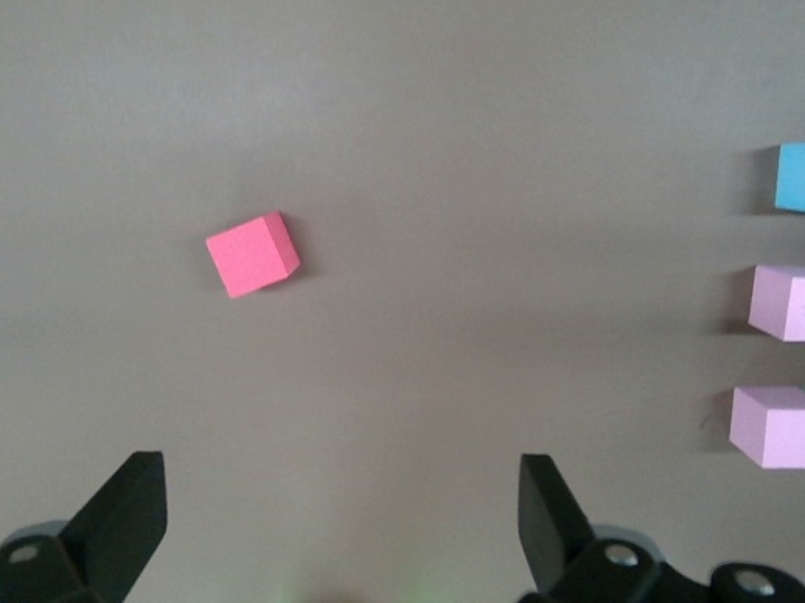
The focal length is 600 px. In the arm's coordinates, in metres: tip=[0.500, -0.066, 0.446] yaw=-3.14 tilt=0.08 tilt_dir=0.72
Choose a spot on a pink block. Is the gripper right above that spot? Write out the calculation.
Pink block: pixel (255, 255)
Going straight down, the gripper lands at: (395, 261)
Error right in the image ≈ -0.127 m
Error up in the image ≈ 0.014 m
Image right, in the arm's axes = (cos(yaw), sin(yaw)) = (cos(-3.14), sin(-3.14)) = (-1.000, -0.002)
Image up, in the arm's axes = (-sin(yaw), cos(yaw)) = (0.002, -1.000)
Move = error right × image right + error up × image up = -0.127 × (-1.000, -0.002) + 0.014 × (0.002, -1.000) = (0.127, -0.014) m
Goal = tip + move = (0.500, -0.066) + (0.127, -0.014) = (0.627, -0.080) m
Distance to move = √(0.127² + (-0.014)²) = 0.128 m
Lined up (within 0.02 m)? 0.128 ≥ 0.02, so no
